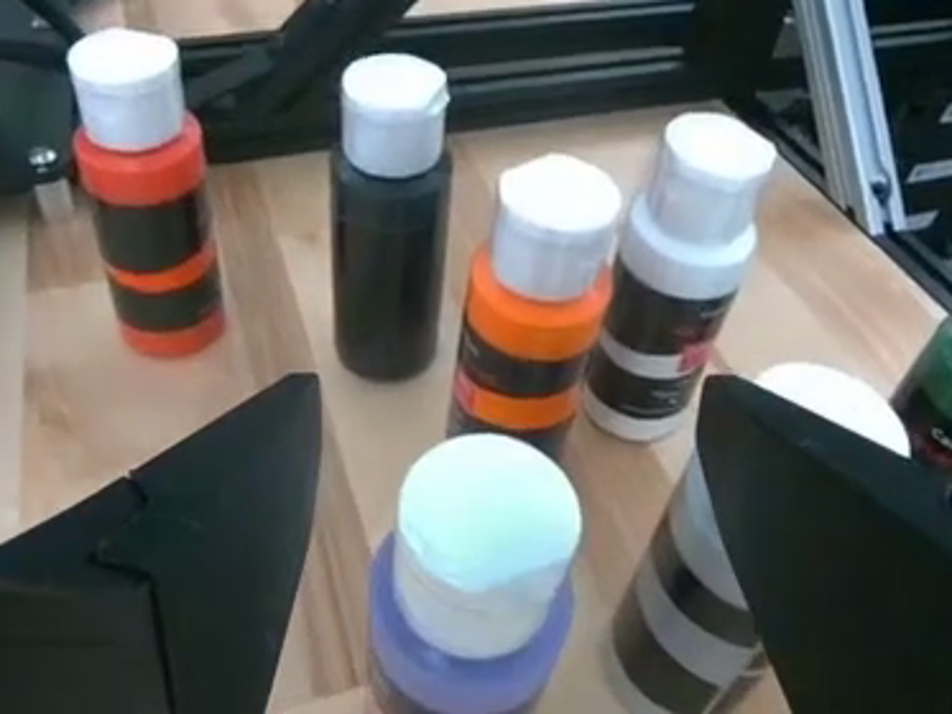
- how much left or right till im lined up with the purple bottle near (473, 572)
(Unit: mm)
= left: 7
- wrist camera: gripper needs up or down to point at the purple bottle near (473, 572)?
= down
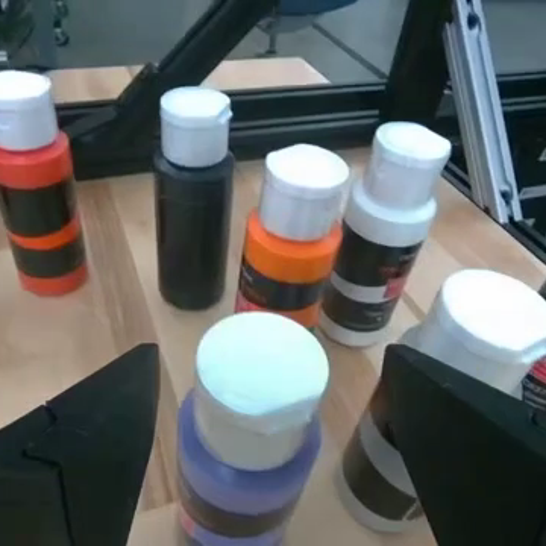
- how much left or right till im lined up with the purple bottle near (252, 398)
(Unit: mm)
= left: 7
- wrist camera: gripper needs up or down to point at the red-orange bottle near (32, 181)?
= up
